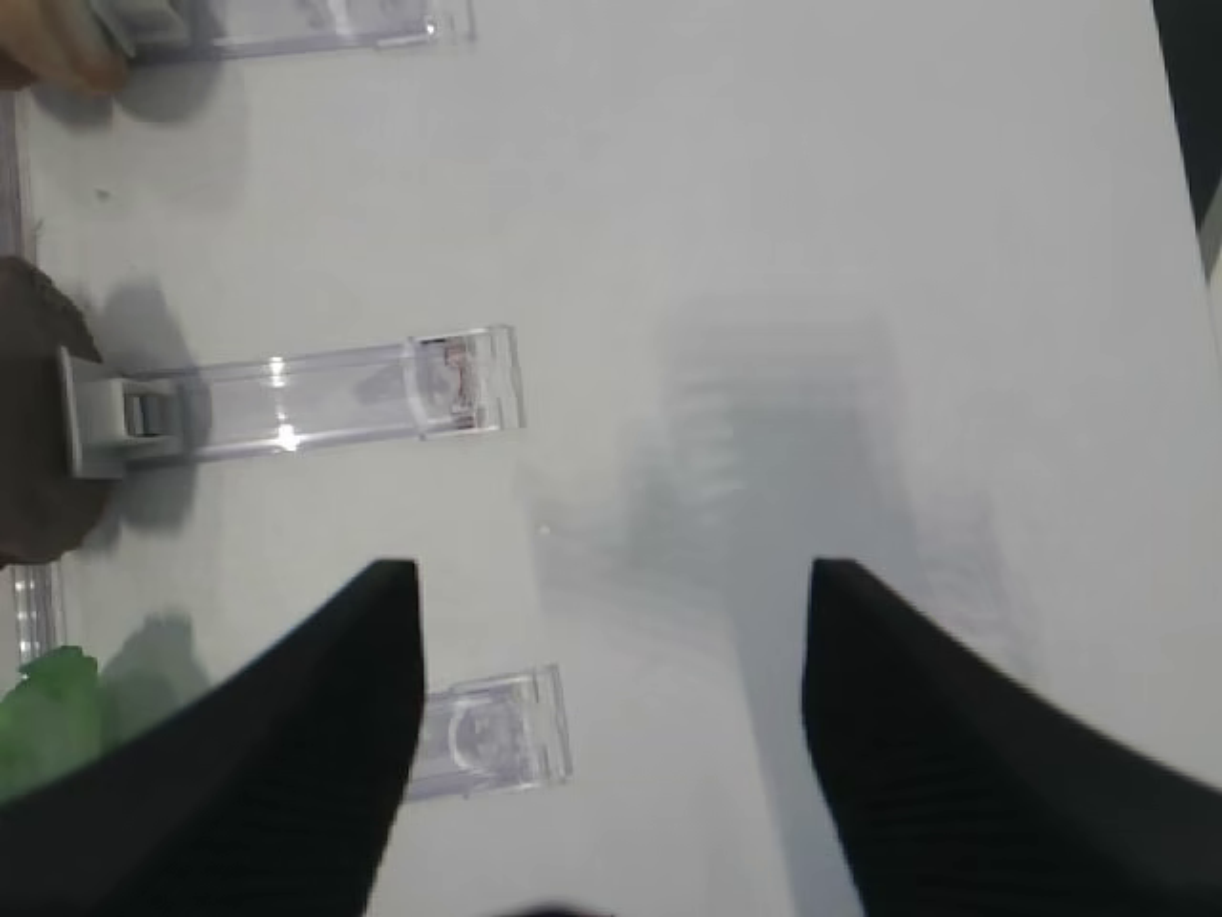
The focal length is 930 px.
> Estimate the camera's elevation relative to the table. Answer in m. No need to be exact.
0.34
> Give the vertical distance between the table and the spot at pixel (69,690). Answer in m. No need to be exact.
0.05
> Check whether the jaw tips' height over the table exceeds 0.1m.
Yes
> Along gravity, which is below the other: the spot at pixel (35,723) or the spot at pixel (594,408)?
spot at pixel (594,408)
